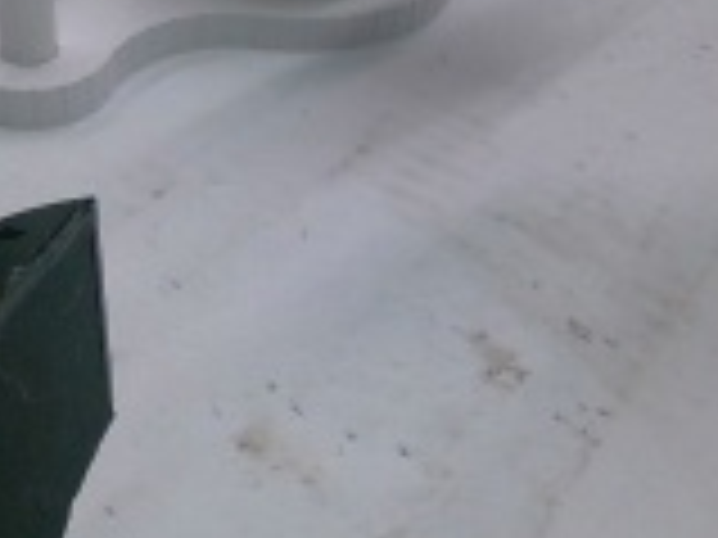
Prompt: Along the viewing direction, how far away is the point at (399,119) in cm?
Response: 36.1

Prompt: Find the distance between the point at (6,323) and the camera. Answer in cm.
Response: 8.0

Prompt: Tell which is farther away: the point at (29,314) or the point at (255,223).
Response: point at (255,223)

Prompt: the depth at the point at (553,522) in cm?
Response: 24.6

Prompt: Work out how far the point at (435,517) is from the camera's viewpoint. Answer in cm.
Response: 24.3

Prompt: What's the z-distance of the point at (417,196) from the camera in cm?
Response: 33.1

